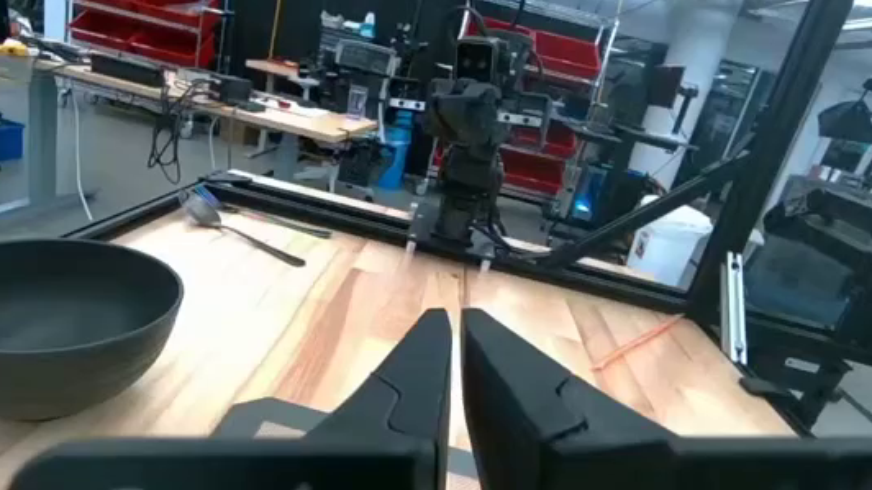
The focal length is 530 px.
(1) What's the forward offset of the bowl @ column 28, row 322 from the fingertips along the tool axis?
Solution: 22.9cm
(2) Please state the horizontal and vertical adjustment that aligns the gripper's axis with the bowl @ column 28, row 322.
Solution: left by 27.6cm, down by 12.0cm
